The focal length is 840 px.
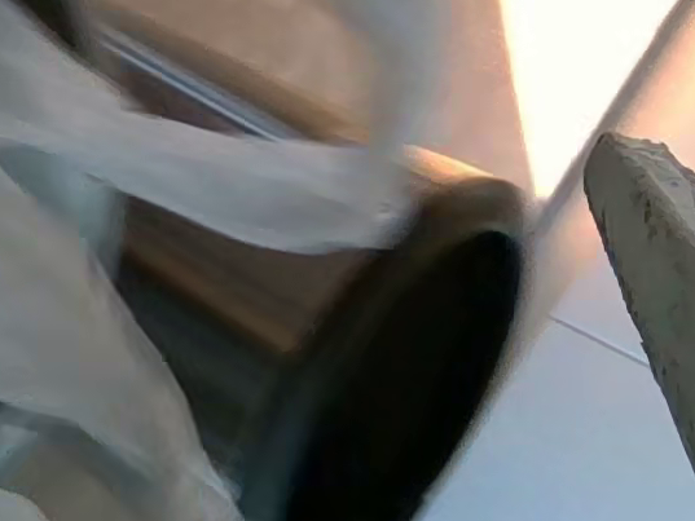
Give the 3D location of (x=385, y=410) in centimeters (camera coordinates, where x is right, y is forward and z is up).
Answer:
(1.6, 42.8, -7.4)

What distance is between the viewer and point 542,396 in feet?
3.99

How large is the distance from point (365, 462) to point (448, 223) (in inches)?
6.35

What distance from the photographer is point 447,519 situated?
3.974 feet

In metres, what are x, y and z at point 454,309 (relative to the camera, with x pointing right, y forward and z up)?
(0.048, 0.407, -0.023)

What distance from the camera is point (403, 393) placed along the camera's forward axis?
42.9 centimetres

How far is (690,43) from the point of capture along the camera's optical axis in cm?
128.4

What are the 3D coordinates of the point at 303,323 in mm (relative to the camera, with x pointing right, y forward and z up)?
(-16, 280, -21)

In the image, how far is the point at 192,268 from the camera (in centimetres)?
30.4

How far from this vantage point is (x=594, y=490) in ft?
3.78

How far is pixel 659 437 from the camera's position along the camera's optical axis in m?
1.15

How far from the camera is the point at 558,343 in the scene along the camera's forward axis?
123.1 cm

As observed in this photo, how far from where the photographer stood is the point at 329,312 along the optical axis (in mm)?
279
